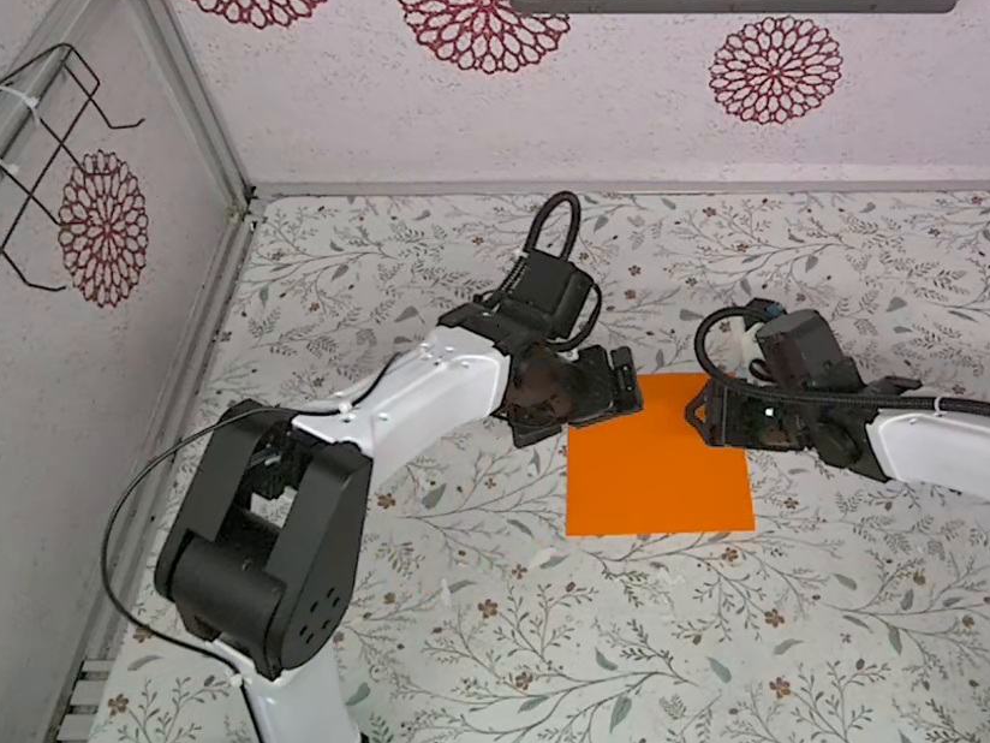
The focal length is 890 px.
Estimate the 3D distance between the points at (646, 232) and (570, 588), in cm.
48.7
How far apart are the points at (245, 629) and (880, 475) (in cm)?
45.5
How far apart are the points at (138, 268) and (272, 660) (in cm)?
70.5
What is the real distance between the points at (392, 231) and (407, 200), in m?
0.061
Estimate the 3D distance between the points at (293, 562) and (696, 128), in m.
0.865
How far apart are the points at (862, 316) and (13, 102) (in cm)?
91.6
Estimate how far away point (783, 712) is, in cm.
81.5
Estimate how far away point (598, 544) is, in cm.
91.6
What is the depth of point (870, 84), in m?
1.170
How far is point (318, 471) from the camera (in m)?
0.487
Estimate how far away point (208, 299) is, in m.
1.182
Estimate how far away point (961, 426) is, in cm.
61.2
